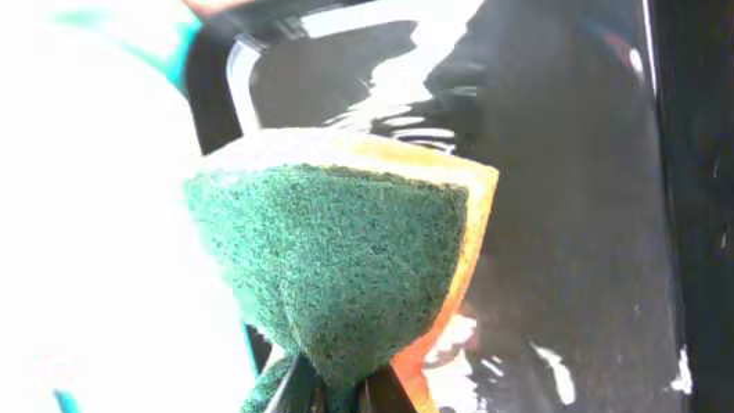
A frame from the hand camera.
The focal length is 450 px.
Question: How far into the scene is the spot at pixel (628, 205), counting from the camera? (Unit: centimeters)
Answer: ~19.0 cm

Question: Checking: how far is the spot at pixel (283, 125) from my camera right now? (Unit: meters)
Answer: ~0.205 m

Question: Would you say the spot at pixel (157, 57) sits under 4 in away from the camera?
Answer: No

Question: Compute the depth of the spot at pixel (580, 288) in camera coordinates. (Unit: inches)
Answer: ~7.9 in

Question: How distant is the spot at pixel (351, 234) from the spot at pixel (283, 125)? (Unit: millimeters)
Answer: ~136 mm

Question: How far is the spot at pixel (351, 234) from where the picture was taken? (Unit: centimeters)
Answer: ~8.0 cm

